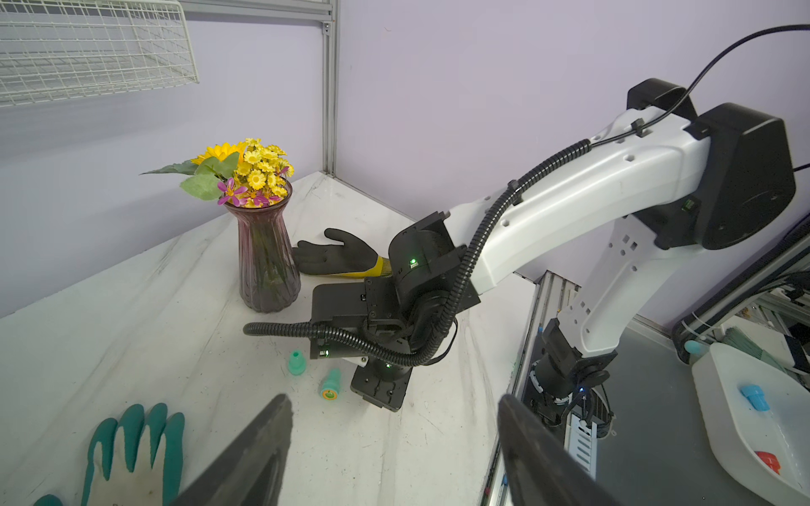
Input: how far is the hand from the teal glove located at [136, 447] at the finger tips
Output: Roughly 42.7 cm.
